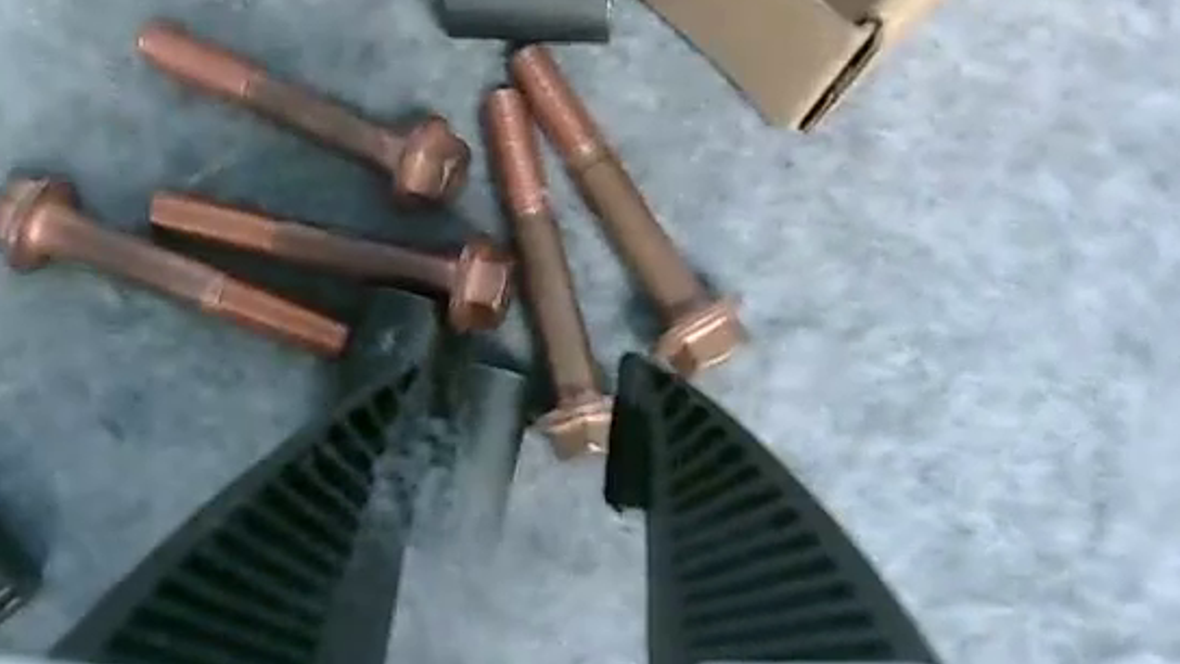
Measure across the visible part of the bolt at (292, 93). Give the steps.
Physical size ≈ 7.4 cm
Opposite edges: (150, 22), (464, 179)
Size in the image = √((464 - 150)² + (179 - 22)²) = 351 px
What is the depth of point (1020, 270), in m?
0.196
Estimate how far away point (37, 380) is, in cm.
19.2
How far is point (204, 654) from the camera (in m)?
0.081
